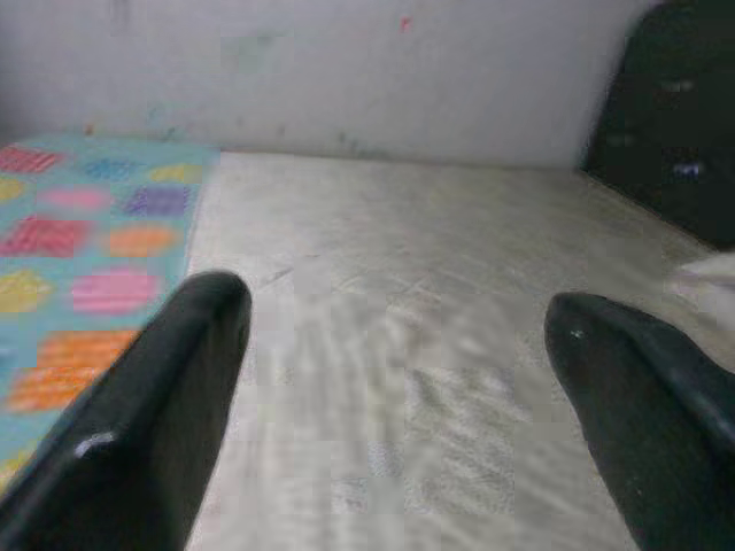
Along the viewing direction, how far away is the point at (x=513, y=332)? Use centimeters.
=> 78.9 cm or so.
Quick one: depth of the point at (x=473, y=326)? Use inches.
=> About 31.0 in from the camera.
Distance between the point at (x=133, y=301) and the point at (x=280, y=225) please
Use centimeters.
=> Best guess: 36.6 cm.
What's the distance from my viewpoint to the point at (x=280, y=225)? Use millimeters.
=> It's roughly 1018 mm from the lens.
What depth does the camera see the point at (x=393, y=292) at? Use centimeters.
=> Approximately 84.8 cm.
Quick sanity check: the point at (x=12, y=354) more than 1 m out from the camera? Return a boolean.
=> False
